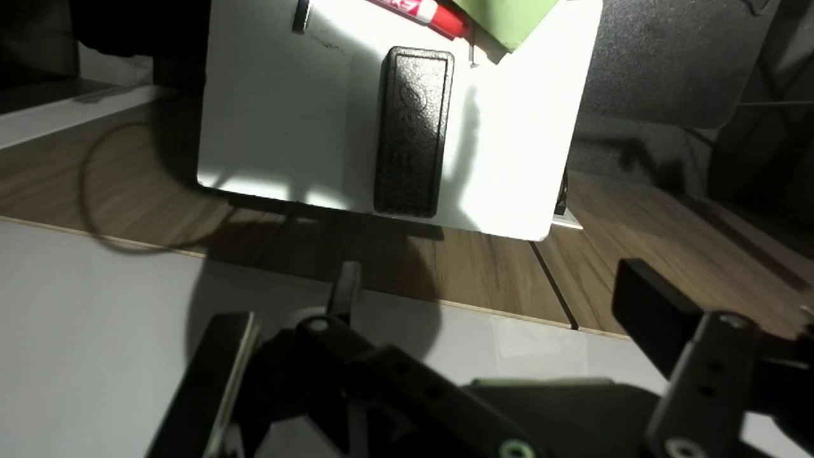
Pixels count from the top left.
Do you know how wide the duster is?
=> about 0.054 metres
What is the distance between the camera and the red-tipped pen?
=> about 0.350 metres
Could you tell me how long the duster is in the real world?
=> about 0.132 metres
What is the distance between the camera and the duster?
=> about 0.380 metres
